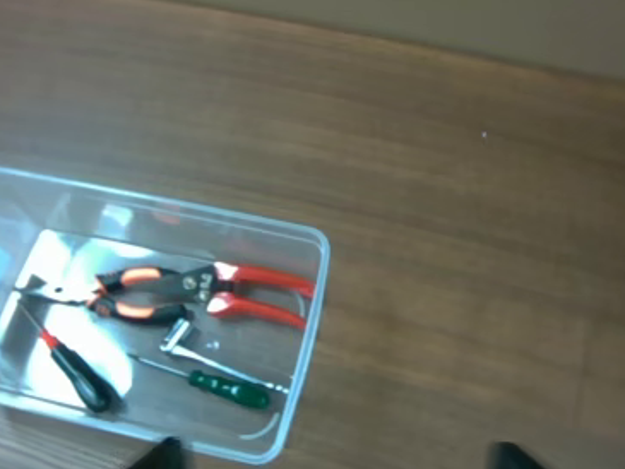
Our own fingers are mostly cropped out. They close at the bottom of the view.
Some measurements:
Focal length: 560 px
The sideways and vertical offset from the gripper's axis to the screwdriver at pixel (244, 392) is 8.4 cm left and 23.1 cm down.
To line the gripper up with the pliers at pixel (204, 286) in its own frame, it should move 12.5 cm left and 16.1 cm down.
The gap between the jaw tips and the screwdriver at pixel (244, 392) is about 40.1 cm.
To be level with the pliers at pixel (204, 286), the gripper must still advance 38.1 cm.
